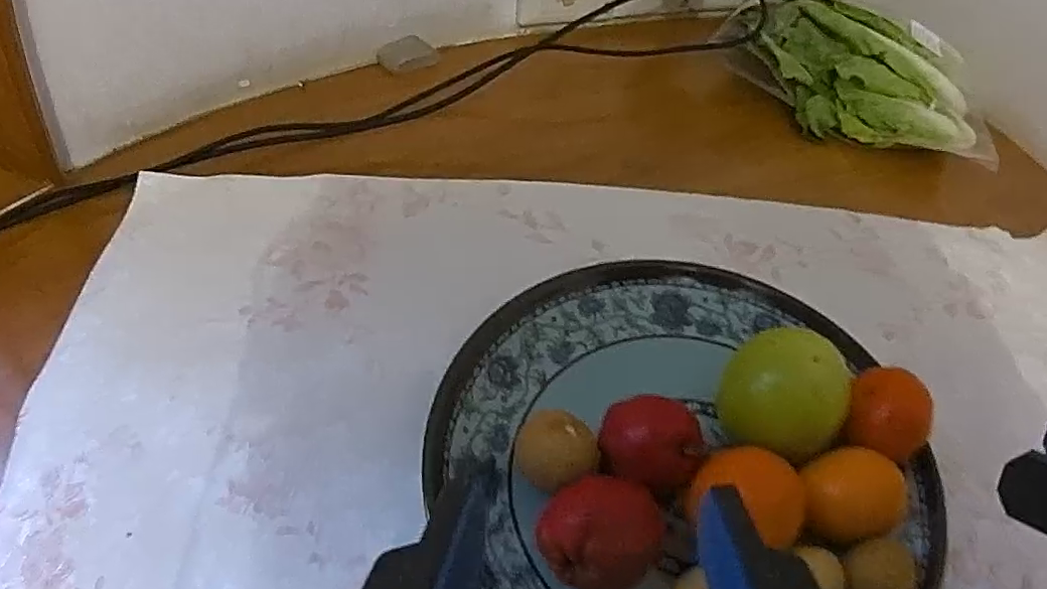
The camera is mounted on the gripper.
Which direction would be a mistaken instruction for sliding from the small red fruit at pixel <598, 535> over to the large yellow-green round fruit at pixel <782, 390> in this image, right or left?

left

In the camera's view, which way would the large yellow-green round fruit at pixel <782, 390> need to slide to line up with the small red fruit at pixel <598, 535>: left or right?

left

